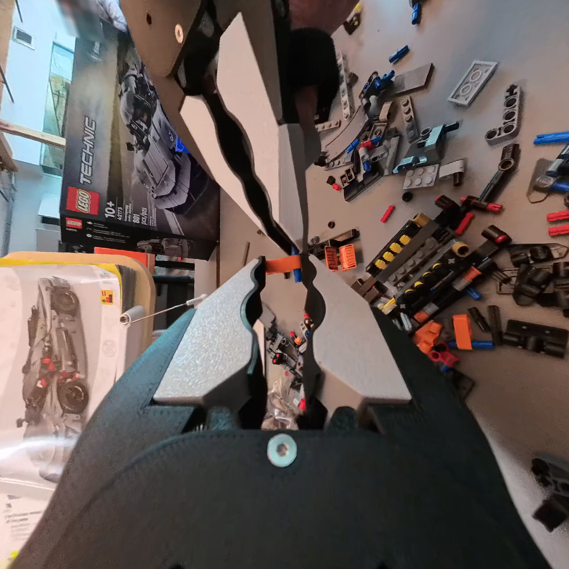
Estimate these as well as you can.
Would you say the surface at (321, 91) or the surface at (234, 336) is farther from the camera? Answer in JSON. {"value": "surface at (321, 91)"}
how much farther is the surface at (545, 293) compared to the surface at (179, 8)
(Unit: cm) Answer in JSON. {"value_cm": 3.0}
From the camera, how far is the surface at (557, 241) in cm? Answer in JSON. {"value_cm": 13.2}
